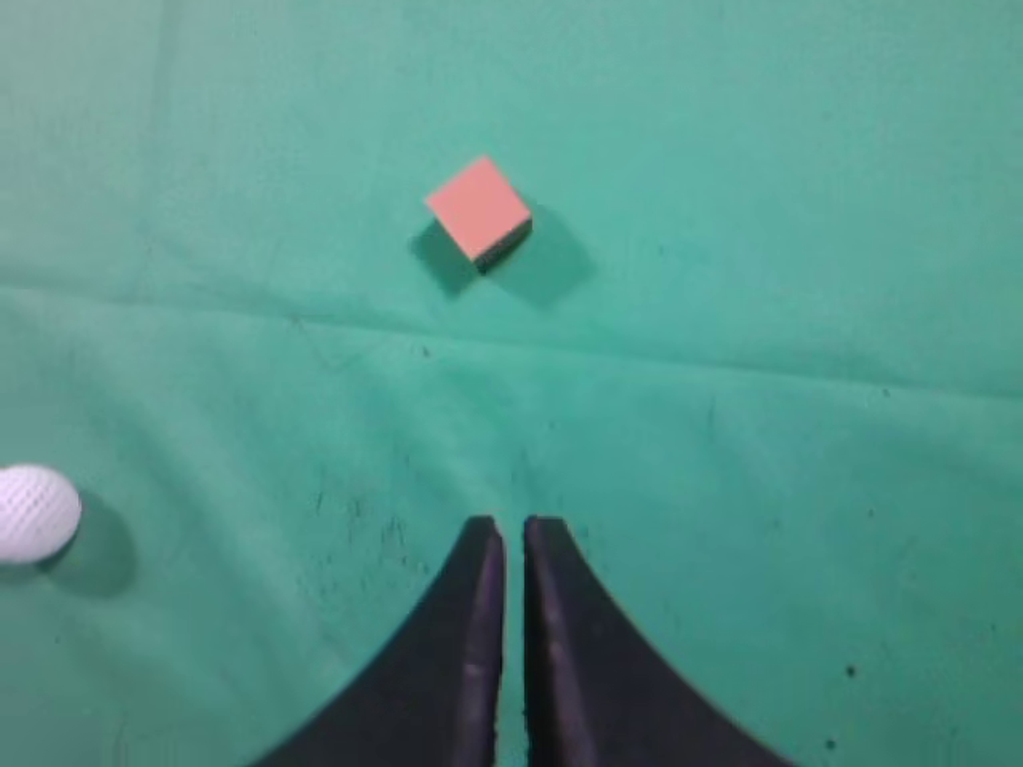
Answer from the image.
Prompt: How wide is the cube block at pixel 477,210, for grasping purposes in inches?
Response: roughly 1.2 inches

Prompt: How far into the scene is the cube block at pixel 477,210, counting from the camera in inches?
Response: roughly 12.1 inches

